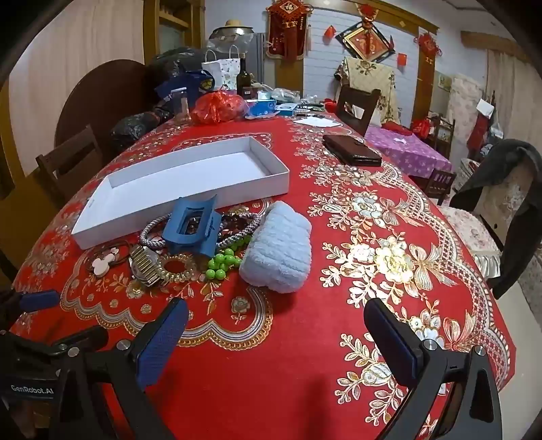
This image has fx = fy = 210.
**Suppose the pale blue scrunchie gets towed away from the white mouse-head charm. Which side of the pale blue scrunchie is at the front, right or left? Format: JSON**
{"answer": "right"}

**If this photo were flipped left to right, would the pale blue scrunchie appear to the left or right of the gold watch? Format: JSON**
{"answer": "left"}

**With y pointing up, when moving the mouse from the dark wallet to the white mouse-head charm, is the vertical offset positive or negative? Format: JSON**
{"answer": "negative"}

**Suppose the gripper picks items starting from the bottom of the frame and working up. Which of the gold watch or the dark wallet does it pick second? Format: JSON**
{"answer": "the dark wallet"}

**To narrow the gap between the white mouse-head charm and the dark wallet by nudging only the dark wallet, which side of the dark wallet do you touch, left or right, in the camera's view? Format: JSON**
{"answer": "right"}

